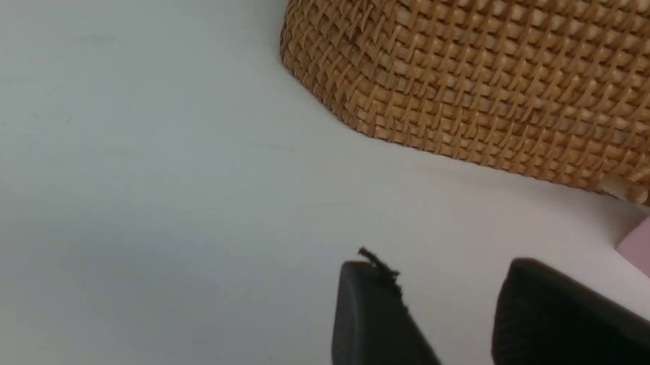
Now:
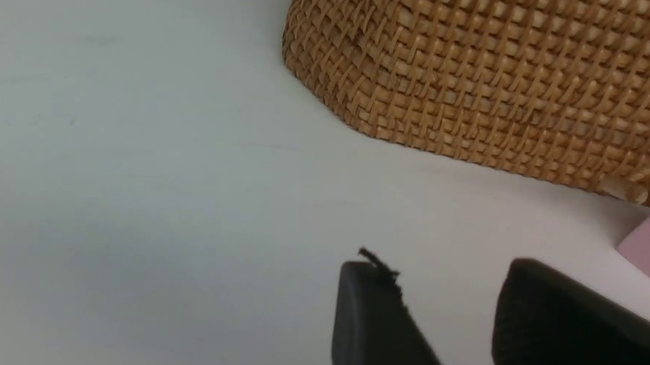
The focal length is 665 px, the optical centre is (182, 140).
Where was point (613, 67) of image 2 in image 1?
[613, 66]
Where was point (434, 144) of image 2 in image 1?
[433, 143]
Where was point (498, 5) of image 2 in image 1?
[497, 3]
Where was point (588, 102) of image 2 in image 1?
[588, 101]
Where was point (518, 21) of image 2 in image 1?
[517, 20]
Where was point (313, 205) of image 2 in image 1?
[312, 205]
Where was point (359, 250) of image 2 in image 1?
[359, 250]
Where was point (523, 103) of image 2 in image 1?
[522, 102]
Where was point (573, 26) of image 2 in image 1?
[573, 24]
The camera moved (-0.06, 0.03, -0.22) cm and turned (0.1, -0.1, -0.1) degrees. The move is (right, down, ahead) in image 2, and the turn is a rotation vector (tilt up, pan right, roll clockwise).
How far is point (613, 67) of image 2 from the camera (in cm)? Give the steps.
Match in image 1: (613, 66)
Lens distortion: small
With the camera's turn undone = (613, 66) rotated by (-0.1, 0.1, 0.1) degrees = (615, 68)
Shift in x = 615 - 613 = 2 px, too small to triangulate
Depth by eye ≈ 26.5 cm
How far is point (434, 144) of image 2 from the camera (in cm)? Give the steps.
Match in image 1: (433, 143)
Lens distortion: small
With the camera's turn undone = (433, 143) rotated by (-0.1, 0.1, 0.1) degrees = (434, 145)
Shift in y = 145 - 144 = 1 px, too small to triangulate
Depth by eye ≈ 30.7 cm
